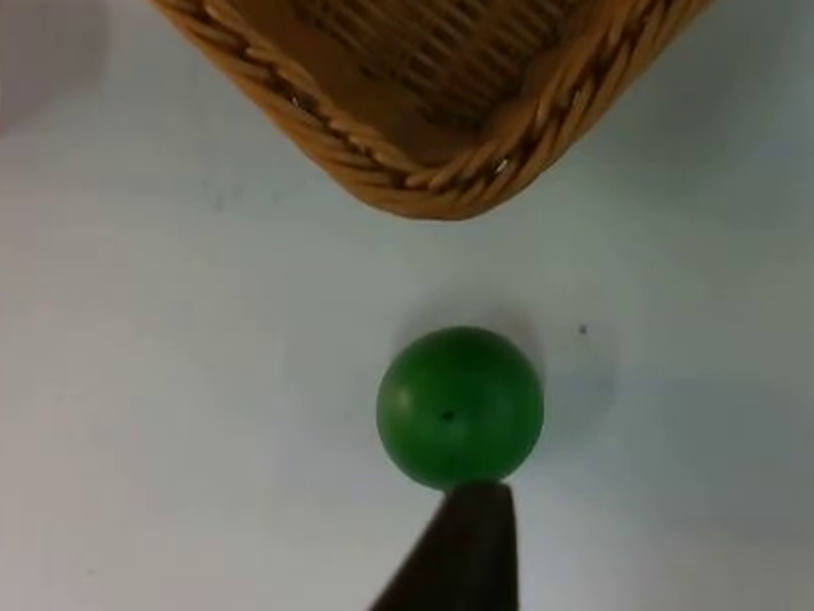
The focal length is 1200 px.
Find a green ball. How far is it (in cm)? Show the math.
Position in the image: (460, 397)
Edges: (379, 421), (540, 392)
Apparent span = sqrt((540 - 379)**2 + (421 - 392)**2) = 164 px
True span ~ 4.2 cm
Depth = focal length * true span / apparent span = 1200 * 4.2 / 164 = 30.7 cm
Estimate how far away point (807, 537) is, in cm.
33.2
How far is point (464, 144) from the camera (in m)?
0.306
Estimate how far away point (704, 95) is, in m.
0.349
